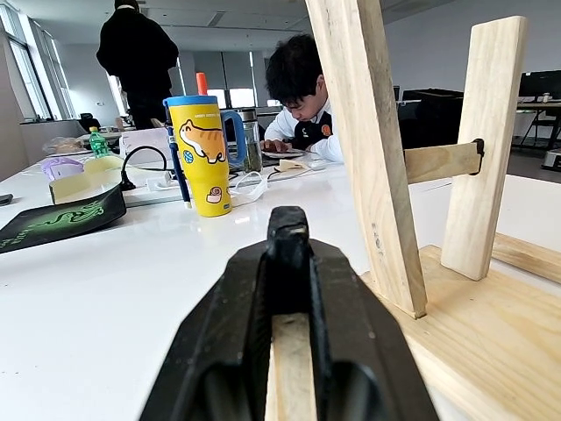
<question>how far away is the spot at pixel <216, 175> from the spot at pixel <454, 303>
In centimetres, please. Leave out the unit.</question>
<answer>41.3</answer>
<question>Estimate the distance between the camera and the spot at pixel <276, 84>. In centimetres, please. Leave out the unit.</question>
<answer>89.7</answer>
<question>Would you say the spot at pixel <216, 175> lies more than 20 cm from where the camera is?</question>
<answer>yep</answer>
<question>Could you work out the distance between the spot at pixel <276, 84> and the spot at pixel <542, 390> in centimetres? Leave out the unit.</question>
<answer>96.6</answer>
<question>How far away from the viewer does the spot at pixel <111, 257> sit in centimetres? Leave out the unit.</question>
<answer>38.8</answer>
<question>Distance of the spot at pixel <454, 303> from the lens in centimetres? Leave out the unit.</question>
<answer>21.5</answer>
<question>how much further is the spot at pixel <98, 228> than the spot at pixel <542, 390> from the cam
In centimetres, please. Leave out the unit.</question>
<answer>35.4</answer>
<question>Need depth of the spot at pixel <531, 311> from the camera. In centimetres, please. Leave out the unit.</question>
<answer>20.1</answer>
